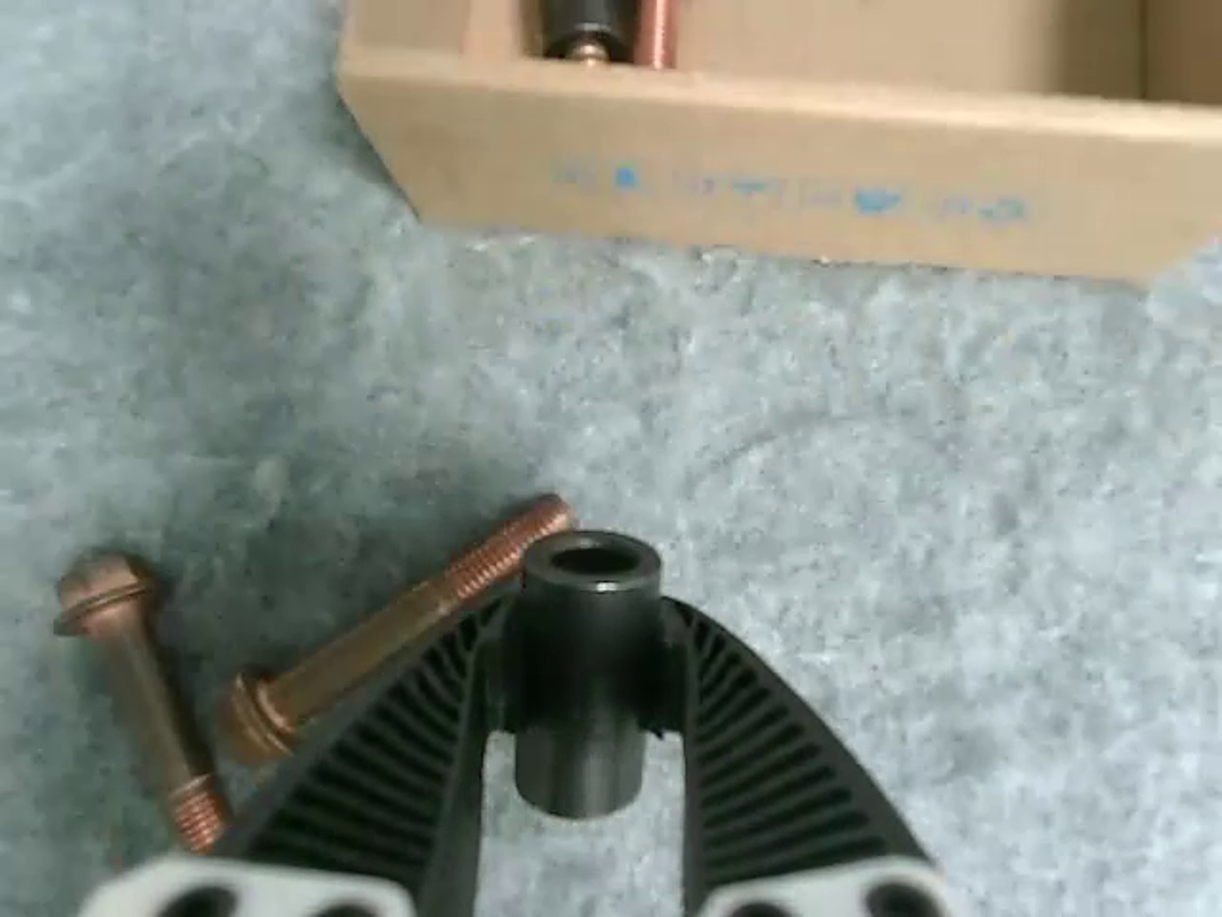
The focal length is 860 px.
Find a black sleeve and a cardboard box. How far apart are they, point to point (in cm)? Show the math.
Black sleeve: pixel (587, 660), depth ~ 11.4 cm
Cardboard box: pixel (764, 165), depth ~ 14.5 cm
Offset in the image plane ~ 8.1 cm
Depth offset = 14.5 - 11.4 = 3.1 cm
Straight-line distance = sqrt(offset in the image plane**2 + depth offset**2) = sqrt(8.1**2 + 3.1**2) = 8.7 cm
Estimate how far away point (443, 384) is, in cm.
17.6
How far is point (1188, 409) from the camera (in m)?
0.167
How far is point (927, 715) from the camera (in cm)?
15.9
